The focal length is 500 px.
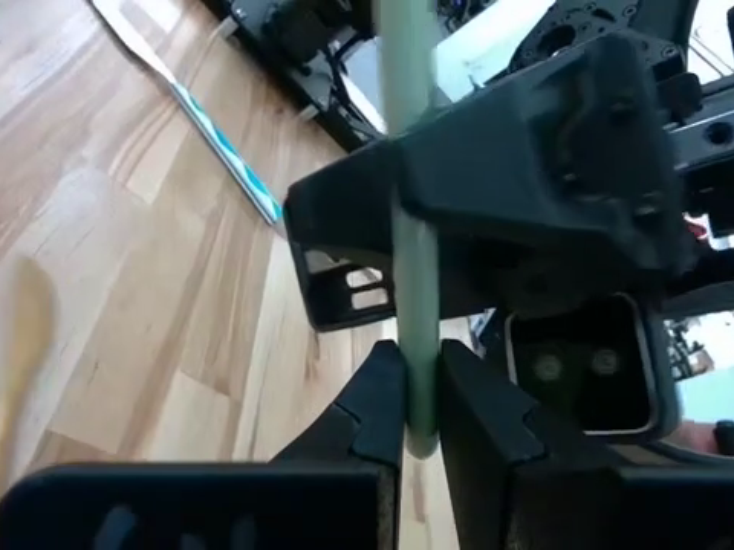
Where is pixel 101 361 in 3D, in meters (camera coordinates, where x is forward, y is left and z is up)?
(0.222, 0.118, -0.038)

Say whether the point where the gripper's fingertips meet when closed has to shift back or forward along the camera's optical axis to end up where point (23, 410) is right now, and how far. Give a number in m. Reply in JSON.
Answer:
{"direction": "forward", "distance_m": 0.079}

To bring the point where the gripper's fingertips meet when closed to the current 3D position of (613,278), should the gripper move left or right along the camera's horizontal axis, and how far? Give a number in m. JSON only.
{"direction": "right", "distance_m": 0.047}

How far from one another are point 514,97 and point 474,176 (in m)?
0.023

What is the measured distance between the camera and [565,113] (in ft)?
0.373

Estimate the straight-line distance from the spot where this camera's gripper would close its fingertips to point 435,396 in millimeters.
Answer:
13

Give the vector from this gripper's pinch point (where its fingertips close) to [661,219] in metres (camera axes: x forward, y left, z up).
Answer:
(0.000, -0.053, 0.033)

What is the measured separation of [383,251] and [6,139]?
228 millimetres

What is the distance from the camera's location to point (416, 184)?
0.082m

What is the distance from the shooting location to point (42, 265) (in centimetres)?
22.0

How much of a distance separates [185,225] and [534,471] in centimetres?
28.2

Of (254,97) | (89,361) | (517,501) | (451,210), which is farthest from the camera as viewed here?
(254,97)

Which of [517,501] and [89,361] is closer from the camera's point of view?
[517,501]

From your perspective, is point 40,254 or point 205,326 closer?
point 40,254

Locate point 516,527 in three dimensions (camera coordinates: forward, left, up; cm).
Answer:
(6.3, -1.9, -3.3)

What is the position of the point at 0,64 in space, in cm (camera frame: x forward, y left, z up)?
(25.1, 18.3, 10.5)

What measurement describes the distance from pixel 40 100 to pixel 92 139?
29 mm

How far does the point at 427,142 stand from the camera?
85 millimetres

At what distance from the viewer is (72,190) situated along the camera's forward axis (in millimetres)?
251

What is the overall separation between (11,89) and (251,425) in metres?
0.210

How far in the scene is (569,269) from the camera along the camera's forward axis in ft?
0.401

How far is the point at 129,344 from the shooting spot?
0.237 meters

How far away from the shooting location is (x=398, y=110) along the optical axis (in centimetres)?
8.5

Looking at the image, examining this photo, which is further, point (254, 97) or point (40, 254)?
point (254, 97)

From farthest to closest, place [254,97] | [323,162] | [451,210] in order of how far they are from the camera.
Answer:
[323,162], [254,97], [451,210]

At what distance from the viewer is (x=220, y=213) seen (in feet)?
1.100

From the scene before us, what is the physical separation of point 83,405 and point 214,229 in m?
0.144
